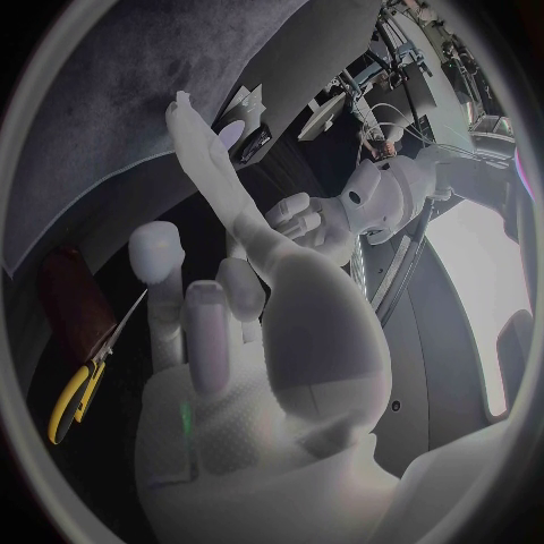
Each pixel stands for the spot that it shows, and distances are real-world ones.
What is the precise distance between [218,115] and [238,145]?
156 millimetres

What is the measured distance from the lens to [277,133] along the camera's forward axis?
473 mm

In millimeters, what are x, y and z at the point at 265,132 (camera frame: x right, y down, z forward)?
(-4, -335, 386)

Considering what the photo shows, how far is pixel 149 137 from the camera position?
11.9 cm

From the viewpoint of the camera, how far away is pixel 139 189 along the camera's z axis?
0.562ft

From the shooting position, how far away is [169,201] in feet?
0.89

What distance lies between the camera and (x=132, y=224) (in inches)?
8.12

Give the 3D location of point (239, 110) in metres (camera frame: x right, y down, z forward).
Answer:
(-0.050, -0.236, 0.217)

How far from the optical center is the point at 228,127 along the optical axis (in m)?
0.23

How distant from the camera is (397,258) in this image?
0.53 metres

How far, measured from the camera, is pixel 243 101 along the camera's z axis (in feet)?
0.66

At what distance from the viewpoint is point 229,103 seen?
0.18 metres

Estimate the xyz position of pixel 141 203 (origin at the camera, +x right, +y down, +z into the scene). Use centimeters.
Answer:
(-21.1, -9.2, 19.5)
